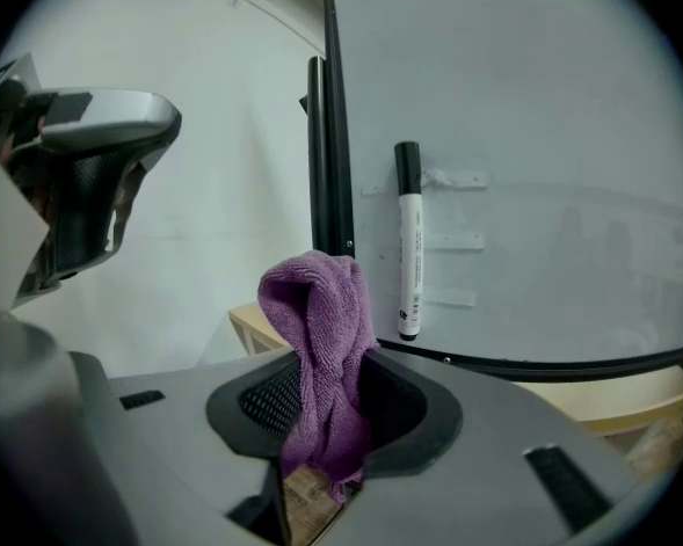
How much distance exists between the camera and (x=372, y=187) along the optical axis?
5.10 inches

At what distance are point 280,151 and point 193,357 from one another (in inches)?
28.45

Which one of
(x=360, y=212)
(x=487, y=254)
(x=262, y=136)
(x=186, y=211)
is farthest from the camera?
(x=262, y=136)

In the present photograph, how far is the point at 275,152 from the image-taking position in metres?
0.521

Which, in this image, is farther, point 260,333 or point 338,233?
point 260,333

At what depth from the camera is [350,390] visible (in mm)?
95

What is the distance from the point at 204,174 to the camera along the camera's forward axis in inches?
13.97

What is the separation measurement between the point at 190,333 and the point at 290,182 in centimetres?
58.7

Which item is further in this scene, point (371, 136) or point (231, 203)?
point (231, 203)

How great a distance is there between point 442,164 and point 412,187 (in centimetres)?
2.9

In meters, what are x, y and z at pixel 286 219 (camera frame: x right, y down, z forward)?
(-0.197, -0.191, 0.596)

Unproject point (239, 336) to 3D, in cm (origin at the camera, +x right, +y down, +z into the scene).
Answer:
(-31.7, 20.3, 48.8)

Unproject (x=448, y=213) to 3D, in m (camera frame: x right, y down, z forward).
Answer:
(0.074, -0.040, 0.107)

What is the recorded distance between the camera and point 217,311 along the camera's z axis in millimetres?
430

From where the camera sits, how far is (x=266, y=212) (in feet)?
1.735

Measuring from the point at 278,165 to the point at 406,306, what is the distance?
645 mm

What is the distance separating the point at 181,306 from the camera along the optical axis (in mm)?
347

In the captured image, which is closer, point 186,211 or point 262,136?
point 186,211

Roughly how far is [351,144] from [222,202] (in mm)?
452

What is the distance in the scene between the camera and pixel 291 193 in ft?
1.975

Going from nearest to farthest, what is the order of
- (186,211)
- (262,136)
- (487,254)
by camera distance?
(487,254) < (186,211) < (262,136)

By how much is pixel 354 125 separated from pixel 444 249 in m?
0.129

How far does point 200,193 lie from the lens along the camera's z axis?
0.356 metres
